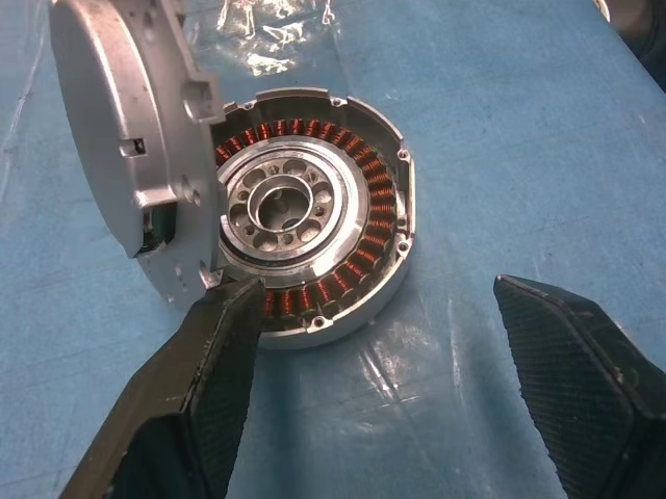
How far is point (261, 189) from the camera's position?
14.0cm

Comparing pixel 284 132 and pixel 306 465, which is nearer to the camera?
pixel 306 465

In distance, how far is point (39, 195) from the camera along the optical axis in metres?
0.187

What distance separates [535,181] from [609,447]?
4.56 inches

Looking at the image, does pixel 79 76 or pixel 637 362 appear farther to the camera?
pixel 79 76

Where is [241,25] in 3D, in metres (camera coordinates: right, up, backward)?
(-0.050, 0.120, -0.214)

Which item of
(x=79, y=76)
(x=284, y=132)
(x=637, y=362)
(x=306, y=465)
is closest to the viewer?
(x=637, y=362)

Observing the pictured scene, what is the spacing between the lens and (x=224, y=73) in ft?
0.660

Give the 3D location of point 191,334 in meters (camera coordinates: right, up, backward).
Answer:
(-0.026, -0.015, -0.073)

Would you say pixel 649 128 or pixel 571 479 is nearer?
pixel 571 479

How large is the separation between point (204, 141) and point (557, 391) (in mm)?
83

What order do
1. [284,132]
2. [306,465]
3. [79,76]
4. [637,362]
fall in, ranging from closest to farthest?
[637,362]
[79,76]
[306,465]
[284,132]

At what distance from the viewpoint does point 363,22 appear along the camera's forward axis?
0.663 ft

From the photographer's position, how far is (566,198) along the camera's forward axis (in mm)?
152

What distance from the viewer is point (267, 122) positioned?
15.3cm

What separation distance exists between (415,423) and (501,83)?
0.476ft

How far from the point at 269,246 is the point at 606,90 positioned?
156 millimetres

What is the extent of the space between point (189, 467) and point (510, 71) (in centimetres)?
19.1

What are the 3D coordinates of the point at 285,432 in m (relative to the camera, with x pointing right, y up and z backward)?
(-0.016, -0.059, -0.132)

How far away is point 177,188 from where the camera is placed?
8.8 cm

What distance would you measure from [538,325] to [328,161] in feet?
0.282

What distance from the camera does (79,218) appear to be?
17.8cm

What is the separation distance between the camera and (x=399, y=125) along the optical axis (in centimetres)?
17.4
